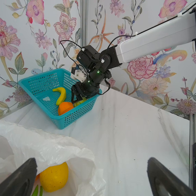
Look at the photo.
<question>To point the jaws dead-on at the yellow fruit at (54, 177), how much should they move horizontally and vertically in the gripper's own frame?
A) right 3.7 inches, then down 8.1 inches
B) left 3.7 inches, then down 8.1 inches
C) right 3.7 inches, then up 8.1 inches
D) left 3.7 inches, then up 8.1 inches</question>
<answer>B)</answer>
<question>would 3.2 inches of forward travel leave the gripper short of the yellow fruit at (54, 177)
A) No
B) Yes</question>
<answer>B)</answer>
